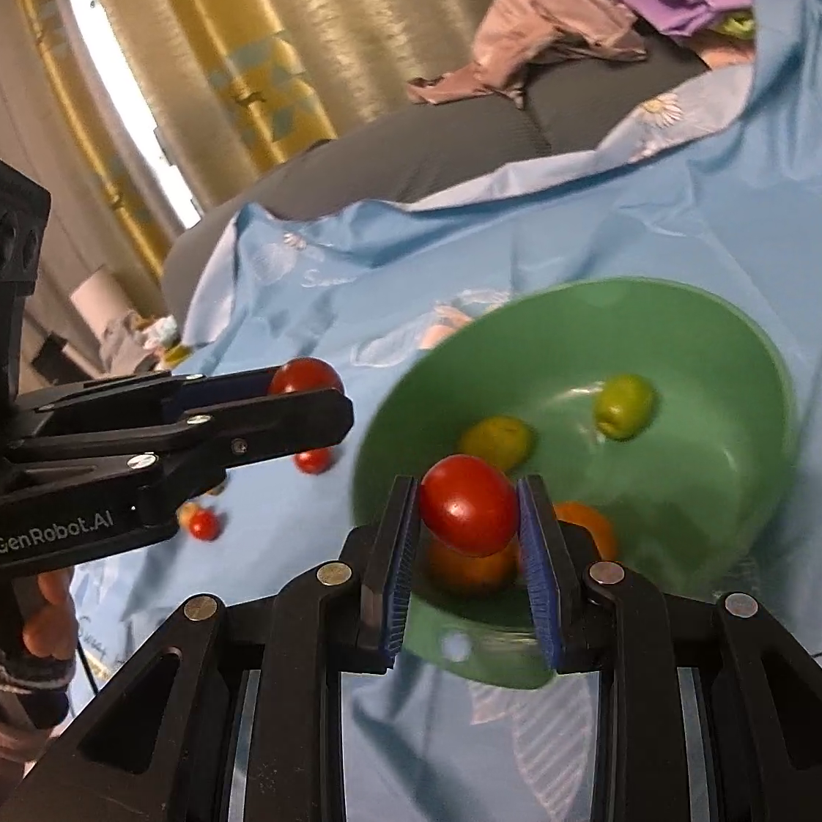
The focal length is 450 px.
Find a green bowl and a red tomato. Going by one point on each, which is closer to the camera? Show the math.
Green bowl: at (688, 492), depth ≈ 20.6 cm
Red tomato: at (468, 502), depth ≈ 10.7 cm
Comparison: 10.7 < 20.6
Closer: red tomato
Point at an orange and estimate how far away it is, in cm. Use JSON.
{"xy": [586, 512], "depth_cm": 19.1}
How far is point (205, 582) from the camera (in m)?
0.294
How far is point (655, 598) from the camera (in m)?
0.068
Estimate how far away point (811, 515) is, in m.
0.168
